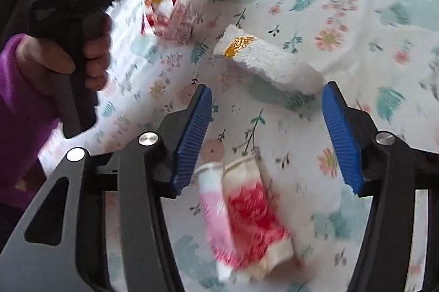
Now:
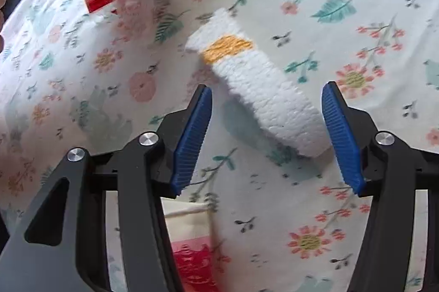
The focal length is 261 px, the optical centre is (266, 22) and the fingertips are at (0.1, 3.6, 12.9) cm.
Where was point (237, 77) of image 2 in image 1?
[250, 58]
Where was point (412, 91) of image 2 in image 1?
[372, 32]
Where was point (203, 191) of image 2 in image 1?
[249, 147]
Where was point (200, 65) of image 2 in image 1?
[224, 62]
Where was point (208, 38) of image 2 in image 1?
[226, 44]
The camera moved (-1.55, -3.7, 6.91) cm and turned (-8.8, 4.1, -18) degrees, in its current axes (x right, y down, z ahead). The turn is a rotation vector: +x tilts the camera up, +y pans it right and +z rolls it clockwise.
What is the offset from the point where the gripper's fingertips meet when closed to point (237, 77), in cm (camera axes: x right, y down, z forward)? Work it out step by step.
Match in image 1: (250, 58)
Lens distortion: small
Corrected for the turn = (250, 58) rotated by (8.8, -4.1, 18) degrees = (227, 9)
Parallax in y = 9 - 77 = -68 px
Pixels from centre = 9 - 22 = -13 px
Depth = (focal length * move down - pixels from centre * move ahead) / parallax = (261 * (-3.7) - (-13) * 6.91) / (-68) = (-965.7 - (-89.83)) / (-68) = -875.87 / (-68) = 12.9 cm
Right of the camera = (x - centre x) * depth / focal length = (237 - 266) * 12.9 / 261 = -1.4 cm
Down from the camera = (y - centre y) * depth / focal length = (77 - 22) * 12.9 / 261 = 2.7 cm
Offset = (right, down, depth) - fingertips = (-1.4, 2.7, 12.9) - (0.1, 3.6, 12.9) = (-1.5, -0.9, 0.0) cm
If I closed now, would that point be between the fingertips? yes
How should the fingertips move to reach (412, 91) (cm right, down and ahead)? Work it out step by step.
Match in image 1: (372, 32)
Lens distortion: too large to triangulate
Depth by eye: about 12.5 cm
Right of the camera: about 8.1 cm
Down from the camera: about 3.9 cm
Offset = (right, down, depth) - fingertips = (8.1, 3.9, 12.5) - (0.1, 3.6, 12.9) = (8.0, 0.3, -0.4) cm
If I closed now, would that point be between the fingertips? no
